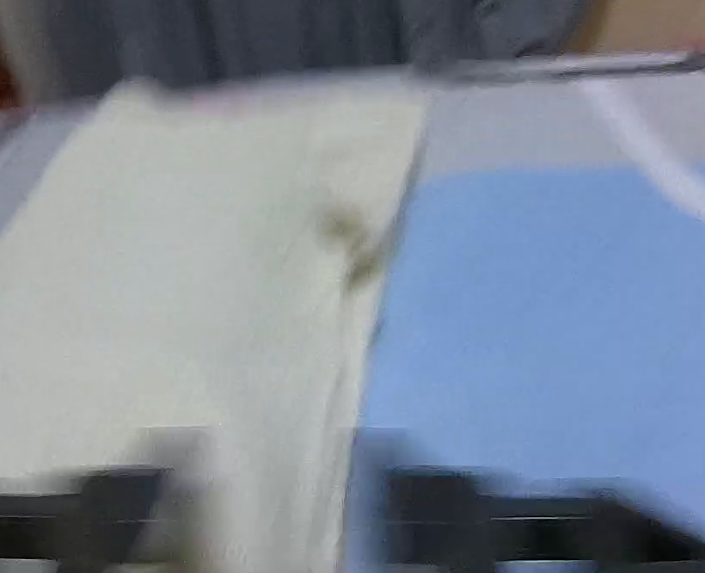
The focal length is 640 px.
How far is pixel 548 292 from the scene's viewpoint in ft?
0.920

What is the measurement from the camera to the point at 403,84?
469 millimetres

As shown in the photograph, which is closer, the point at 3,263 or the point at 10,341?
the point at 10,341

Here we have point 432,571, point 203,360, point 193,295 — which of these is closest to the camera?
point 432,571

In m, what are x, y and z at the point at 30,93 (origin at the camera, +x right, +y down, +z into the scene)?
(-0.717, -0.444, 1.288)

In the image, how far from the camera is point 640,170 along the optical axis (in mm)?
347

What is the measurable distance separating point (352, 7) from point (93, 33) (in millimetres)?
538

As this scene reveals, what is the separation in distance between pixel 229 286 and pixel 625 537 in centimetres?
25.1

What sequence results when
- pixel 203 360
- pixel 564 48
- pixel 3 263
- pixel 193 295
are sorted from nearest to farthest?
pixel 203 360 < pixel 193 295 < pixel 3 263 < pixel 564 48

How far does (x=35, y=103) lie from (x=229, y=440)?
135.0 cm

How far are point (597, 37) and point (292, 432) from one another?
128.1cm

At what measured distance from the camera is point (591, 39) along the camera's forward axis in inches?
48.67

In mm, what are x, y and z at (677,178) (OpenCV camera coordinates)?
(189, -61, 337)

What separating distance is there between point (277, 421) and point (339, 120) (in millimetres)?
251

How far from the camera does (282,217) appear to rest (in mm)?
347

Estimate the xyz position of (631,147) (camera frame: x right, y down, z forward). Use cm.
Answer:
(17.4, -8.5, 36.8)

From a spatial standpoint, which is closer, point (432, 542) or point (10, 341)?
point (432, 542)

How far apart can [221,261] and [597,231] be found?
0.626 ft

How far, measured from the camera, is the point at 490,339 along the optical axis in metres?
0.264

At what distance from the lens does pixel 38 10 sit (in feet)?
3.805

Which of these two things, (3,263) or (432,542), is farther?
(3,263)

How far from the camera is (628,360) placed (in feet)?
0.806

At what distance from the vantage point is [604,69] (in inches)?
18.13
